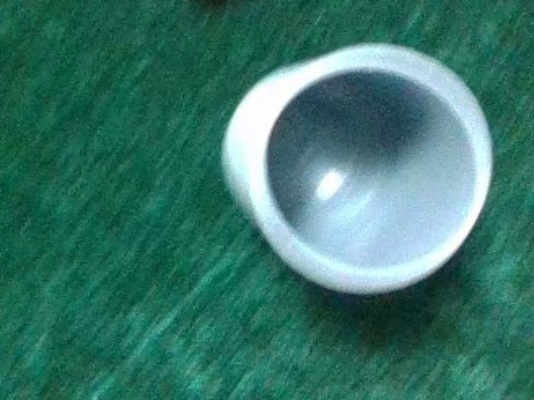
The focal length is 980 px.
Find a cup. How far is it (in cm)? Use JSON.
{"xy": [358, 147], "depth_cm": 37.7}
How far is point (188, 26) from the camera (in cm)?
39.0
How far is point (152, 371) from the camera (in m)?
0.393
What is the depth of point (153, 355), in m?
0.392
